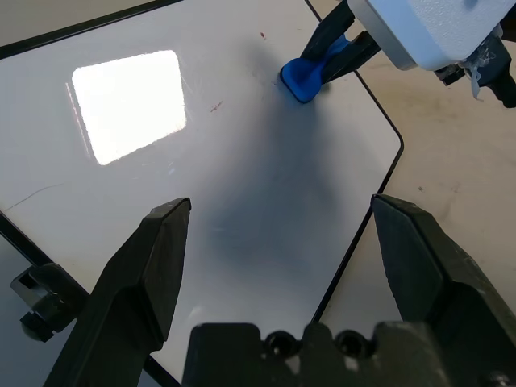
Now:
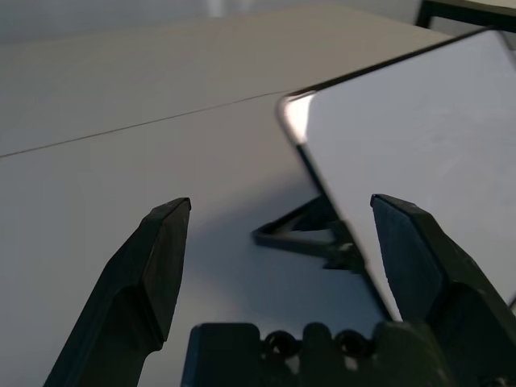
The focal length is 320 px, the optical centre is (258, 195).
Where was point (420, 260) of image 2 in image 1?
on the gripper
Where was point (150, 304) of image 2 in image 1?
on the gripper
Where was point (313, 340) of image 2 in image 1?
on the gripper
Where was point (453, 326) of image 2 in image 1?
on the gripper
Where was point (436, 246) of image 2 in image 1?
on the gripper
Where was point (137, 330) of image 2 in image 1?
on the gripper
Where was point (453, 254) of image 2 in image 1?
on the gripper
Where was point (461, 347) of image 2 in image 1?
on the gripper
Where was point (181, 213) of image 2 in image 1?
on the gripper
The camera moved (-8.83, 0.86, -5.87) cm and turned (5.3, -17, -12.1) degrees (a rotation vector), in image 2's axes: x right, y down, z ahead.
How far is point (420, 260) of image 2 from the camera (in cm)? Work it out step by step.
Match in image 1: it moves with the camera, so can't triangulate
Depth ≈ 8.6 cm
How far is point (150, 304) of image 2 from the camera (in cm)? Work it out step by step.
Match in image 1: it moves with the camera, so can't triangulate
Depth ≈ 8.0 cm
